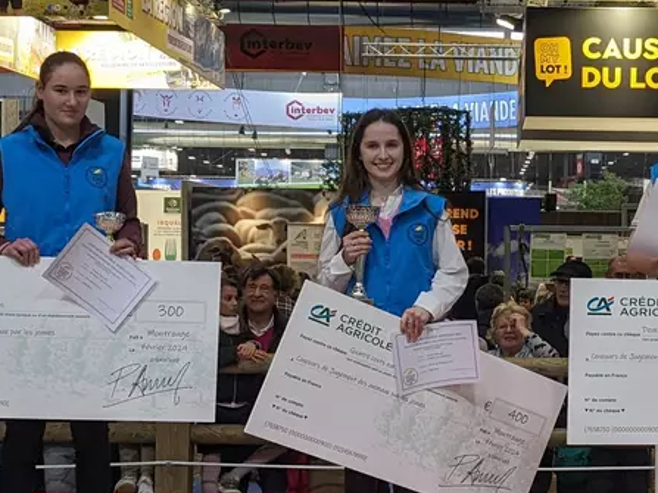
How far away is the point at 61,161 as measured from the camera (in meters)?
3.40

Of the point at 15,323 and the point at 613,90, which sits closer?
the point at 15,323

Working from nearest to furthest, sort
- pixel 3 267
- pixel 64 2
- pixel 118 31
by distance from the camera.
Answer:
pixel 3 267
pixel 64 2
pixel 118 31

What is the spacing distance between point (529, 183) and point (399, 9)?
1794 cm

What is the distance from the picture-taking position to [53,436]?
15.5 ft

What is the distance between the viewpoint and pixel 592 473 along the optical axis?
5.11 metres

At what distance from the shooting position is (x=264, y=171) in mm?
29138

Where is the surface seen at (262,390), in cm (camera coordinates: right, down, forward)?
(-18, 39, 345)

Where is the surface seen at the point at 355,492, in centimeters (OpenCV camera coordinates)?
(7, 68, 347)

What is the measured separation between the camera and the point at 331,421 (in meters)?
3.45

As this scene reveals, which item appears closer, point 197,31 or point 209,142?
point 197,31

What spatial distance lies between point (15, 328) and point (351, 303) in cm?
91

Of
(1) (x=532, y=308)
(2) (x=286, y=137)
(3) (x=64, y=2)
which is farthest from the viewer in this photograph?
(2) (x=286, y=137)

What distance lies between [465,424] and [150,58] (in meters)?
11.4

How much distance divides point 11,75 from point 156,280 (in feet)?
98.1

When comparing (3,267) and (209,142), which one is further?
(209,142)

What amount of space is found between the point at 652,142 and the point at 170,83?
577 centimetres

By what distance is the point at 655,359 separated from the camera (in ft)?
10.9

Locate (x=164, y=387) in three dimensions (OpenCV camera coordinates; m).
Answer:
(-0.45, 0.39, 3.47)

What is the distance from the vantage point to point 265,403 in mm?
3430

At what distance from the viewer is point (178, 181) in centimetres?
3291

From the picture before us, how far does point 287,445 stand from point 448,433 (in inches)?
17.9

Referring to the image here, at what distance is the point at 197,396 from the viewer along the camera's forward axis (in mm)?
3486
